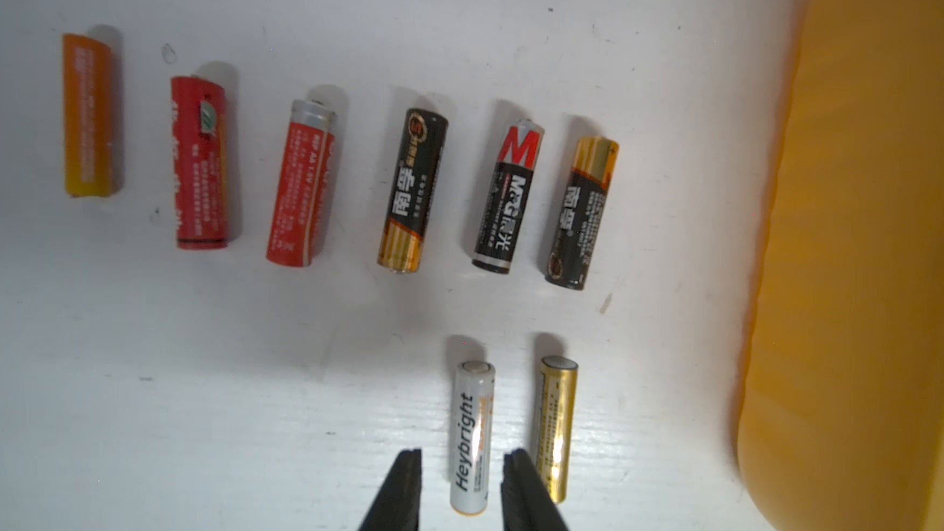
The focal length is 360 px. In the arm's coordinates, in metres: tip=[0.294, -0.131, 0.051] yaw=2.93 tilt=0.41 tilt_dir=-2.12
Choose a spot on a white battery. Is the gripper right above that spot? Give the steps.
White battery: at (472, 437)
Going straight down, the gripper lands at: (453, 406)
Gap right in the image: about 0.007 m
Gap up in the image: about -0.010 m
Image right, in the arm's axes = (cos(yaw), sin(yaw)) = (cos(2.93), sin(2.93)) = (-0.978, 0.210)
Image up, in the arm's axes = (-sin(yaw), cos(yaw)) = (-0.210, -0.978)
Move = gap right * image right + gap up * image up = 0.007 * (-0.978, 0.210) + (-0.010) * (-0.210, -0.978) = (-0.005, 0.011) m
Target = tip + move = (0.294, -0.131) + (-0.005, 0.011) = (0.289, -0.120) m
Distance to move = sqrt((-0.005)^2 + 0.011^2) = 0.012 m
Lined up (within 0.02 m)? 0.012 < 0.02, so yes
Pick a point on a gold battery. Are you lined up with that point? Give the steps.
Gold battery: at (556, 428)
Going straight down, the gripper lands at: (453, 406)
Gap right in the image: about 0.037 m
Gap up in the image: about -0.009 m
Image right, in the arm's axes = (cos(yaw), sin(yaw)) = (cos(2.93), sin(2.93)) = (-0.978, 0.210)
Image up, in the arm's axes = (-sin(yaw), cos(yaw)) = (-0.210, -0.978)
Move = gap right * image right + gap up * image up = 0.037 * (-0.978, 0.210) + (-0.009) * (-0.210, -0.978) = (-0.034, 0.017) m
Target = tip + move = (0.294, -0.131) + (-0.034, 0.017) = (0.260, -0.114) m
Distance to move = sqrt((-0.034)^2 + 0.017^2) = 0.038 m
Lined up (within 0.02 m)? 0.038 >= 0.02, so no
